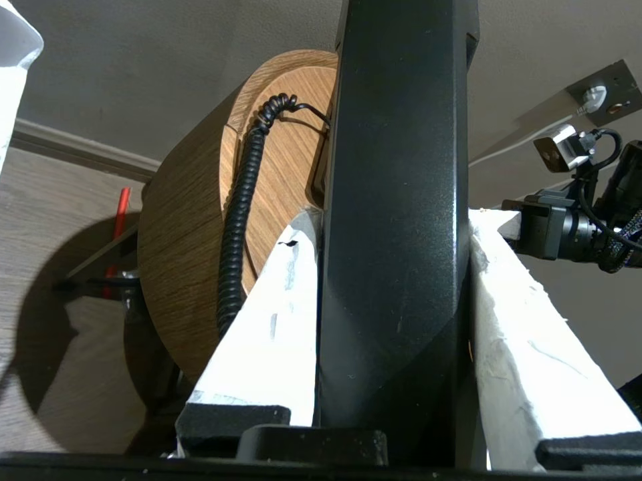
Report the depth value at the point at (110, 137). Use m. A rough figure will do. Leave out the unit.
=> 0.78
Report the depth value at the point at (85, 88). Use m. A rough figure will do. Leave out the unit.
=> 0.65
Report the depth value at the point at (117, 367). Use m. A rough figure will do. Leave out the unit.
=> 0.79
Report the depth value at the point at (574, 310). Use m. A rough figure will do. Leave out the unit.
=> 0.92
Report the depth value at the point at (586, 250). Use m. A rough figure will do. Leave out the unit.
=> 0.40
